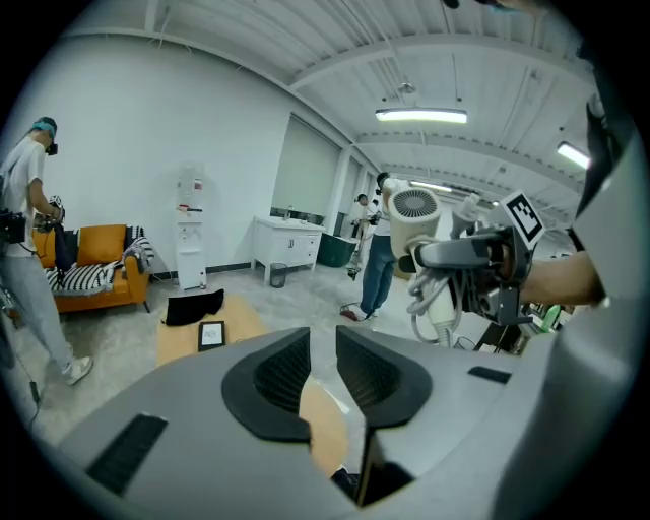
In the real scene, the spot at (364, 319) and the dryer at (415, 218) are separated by 5.4 feet, point to point.
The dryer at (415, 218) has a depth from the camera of 0.6 feet.
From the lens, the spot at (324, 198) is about 10.4 feet away.
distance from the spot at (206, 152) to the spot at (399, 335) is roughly 9.4 feet
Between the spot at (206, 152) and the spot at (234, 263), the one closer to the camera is the spot at (206, 152).
